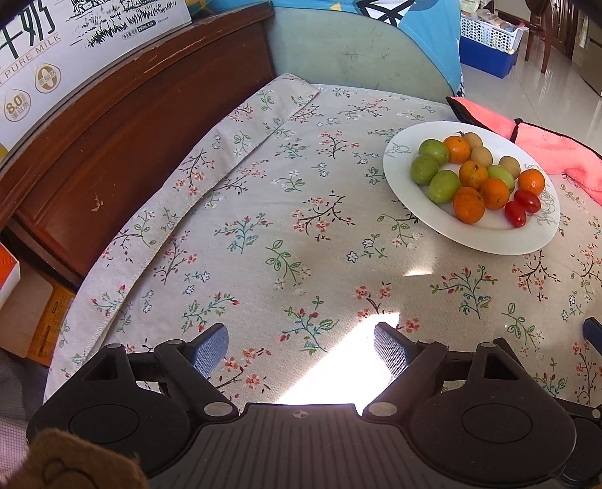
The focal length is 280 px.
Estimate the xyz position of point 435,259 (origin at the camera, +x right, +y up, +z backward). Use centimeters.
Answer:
(10.9, 0.1, -21.1)

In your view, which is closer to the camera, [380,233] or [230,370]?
[230,370]

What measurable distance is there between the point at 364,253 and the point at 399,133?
0.169 meters

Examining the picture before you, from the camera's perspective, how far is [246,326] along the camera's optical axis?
0.208 meters

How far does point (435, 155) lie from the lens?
246mm

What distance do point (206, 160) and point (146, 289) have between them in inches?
6.03

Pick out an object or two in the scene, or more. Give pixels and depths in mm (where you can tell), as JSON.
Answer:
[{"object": "dark wooden headboard", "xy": [113, 124], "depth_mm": 199}, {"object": "milk carton box", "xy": [57, 41]}]

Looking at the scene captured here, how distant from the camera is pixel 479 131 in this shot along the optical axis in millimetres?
278

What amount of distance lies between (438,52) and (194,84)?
345mm

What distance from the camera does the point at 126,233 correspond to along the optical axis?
0.235 meters

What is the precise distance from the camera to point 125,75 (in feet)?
0.581

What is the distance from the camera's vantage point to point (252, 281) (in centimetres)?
22.8

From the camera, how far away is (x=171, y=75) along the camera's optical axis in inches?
9.28

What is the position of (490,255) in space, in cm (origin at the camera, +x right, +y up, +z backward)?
(16.3, 0.4, -20.2)

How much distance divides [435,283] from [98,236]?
30.9 centimetres

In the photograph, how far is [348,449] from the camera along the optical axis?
4.8 centimetres

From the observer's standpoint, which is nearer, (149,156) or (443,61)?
(149,156)

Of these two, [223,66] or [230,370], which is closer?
[230,370]
